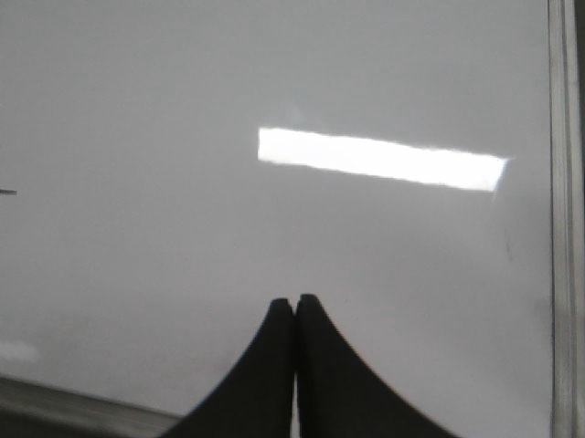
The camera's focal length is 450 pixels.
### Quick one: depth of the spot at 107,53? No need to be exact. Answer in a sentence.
The picture puts the spot at 107,53 at a depth of 14 in.

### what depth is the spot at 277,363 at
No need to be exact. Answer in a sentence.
The distance between the lens and the spot at 277,363 is 3 in.

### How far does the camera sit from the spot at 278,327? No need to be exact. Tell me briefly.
The spot at 278,327 is at a depth of 4 in.

